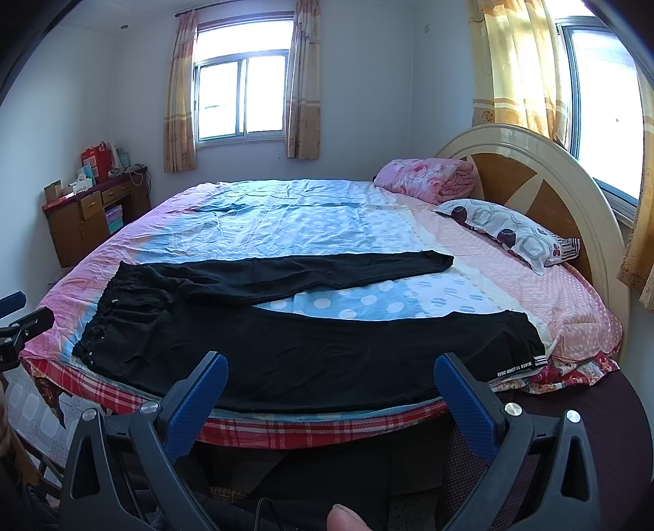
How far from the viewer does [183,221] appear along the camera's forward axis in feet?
2.785

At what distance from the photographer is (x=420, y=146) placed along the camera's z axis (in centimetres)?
203.0

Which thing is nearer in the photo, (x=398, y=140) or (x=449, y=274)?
(x=449, y=274)

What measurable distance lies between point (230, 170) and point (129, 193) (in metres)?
1.096

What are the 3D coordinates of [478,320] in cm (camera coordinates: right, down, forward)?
(25.2, 6.5, 36.7)

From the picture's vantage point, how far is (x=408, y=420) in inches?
11.55

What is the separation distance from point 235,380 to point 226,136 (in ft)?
8.388

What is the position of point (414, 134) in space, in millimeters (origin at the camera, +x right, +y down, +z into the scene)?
(855, -1476, 2100)

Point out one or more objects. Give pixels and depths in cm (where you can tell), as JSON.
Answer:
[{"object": "round headboard", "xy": [564, 184]}, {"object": "spotted pillow", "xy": [507, 233], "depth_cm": 72.5}, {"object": "folded pink blanket", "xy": [425, 179], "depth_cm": 122.7}]

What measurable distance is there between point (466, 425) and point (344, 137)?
2583 mm

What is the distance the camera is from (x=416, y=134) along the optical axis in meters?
2.053

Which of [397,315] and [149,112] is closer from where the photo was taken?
[397,315]

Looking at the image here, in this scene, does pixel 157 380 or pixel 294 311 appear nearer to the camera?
pixel 157 380

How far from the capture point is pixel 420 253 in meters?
0.668

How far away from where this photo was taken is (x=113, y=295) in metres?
0.431

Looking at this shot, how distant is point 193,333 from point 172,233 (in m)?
0.546

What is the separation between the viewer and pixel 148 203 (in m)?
2.158

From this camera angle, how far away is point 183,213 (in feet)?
3.088
